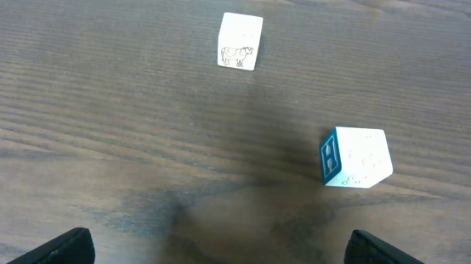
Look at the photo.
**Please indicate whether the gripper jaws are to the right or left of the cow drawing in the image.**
Left

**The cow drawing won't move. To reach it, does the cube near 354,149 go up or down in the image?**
Up

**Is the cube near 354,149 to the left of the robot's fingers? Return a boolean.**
False

